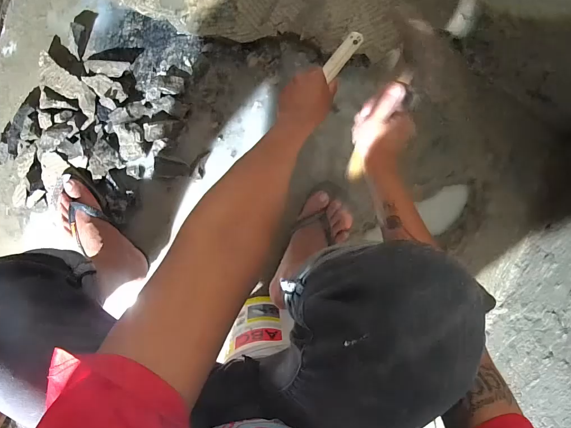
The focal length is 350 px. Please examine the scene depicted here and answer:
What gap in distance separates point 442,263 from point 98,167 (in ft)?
2.023

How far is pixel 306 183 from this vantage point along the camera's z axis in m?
0.665

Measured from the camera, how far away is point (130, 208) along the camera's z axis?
62.1 centimetres

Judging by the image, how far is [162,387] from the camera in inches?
6.51

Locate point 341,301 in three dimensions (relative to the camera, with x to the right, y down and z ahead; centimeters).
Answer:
(3.4, 5.4, 20.6)

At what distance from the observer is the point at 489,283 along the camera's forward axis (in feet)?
2.468

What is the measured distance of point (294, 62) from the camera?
60.9 centimetres

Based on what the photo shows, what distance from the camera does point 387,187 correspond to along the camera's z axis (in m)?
0.427

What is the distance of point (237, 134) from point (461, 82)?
1.501 feet

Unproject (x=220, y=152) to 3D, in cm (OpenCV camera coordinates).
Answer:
(-12.3, -11.7, 63.7)

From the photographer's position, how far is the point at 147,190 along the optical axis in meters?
0.633

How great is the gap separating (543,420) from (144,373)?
2.583 ft

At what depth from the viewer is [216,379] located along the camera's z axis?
0.409m

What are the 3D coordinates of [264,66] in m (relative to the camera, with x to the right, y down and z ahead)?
(-0.041, -0.271, 0.594)

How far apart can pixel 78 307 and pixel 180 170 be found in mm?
413

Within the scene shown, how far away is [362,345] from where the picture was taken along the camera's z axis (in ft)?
0.584
